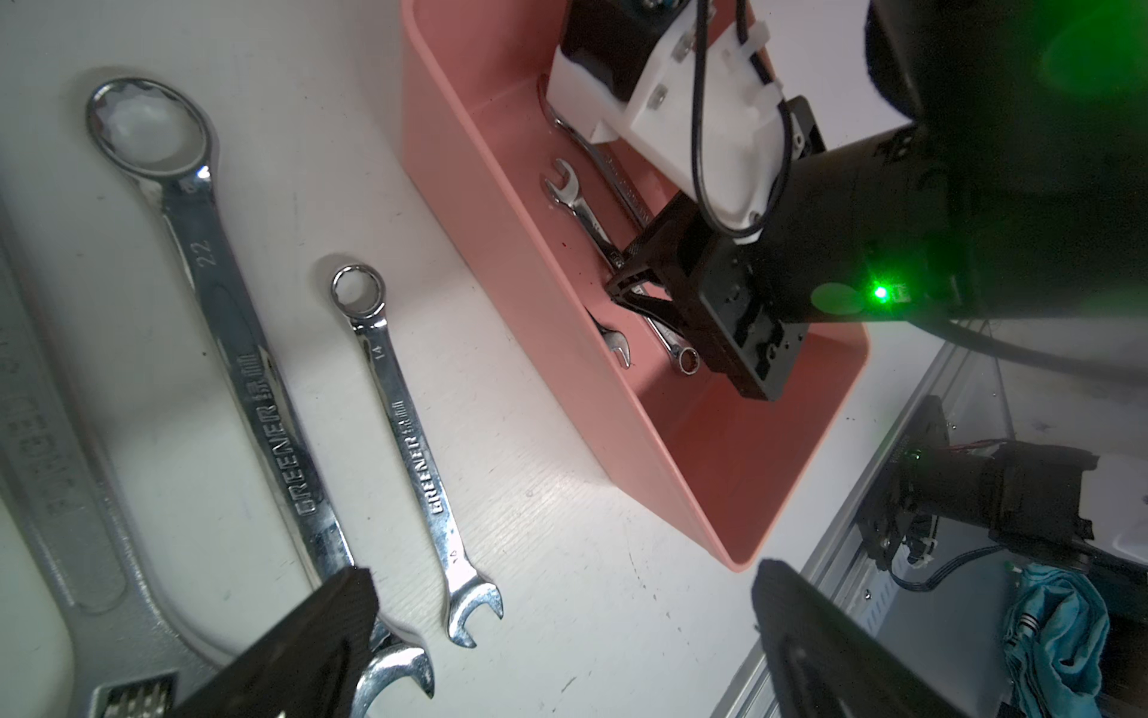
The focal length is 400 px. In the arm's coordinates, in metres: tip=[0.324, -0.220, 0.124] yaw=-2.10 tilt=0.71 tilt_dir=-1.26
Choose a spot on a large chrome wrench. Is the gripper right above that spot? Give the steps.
Large chrome wrench: pixel (137, 106)
Where the gripper would land: (452, 474)
Gap right in the picture ≈ -0.110 m
Gap up in the picture ≈ 0.133 m
Picture right, in the arm's axes = (cos(yaw), sin(yaw)) = (cos(-2.10), sin(-2.10)) = (-0.505, -0.863)
Picture up, in the arm's axes = (-sin(yaw), cos(yaw)) = (0.863, -0.505)
Move = gap right · picture right + gap up · picture up = -0.110 · (-0.505, -0.863) + 0.133 · (0.863, -0.505) = (0.170, 0.028) m
New position = tip + move = (0.324, -0.220) + (0.170, 0.028) = (0.494, -0.192) m
Length of the move = √(0.170² + 0.028²) = 0.172 m
Lined up (within 0.02 m)? 0.172 ≥ 0.02, so no
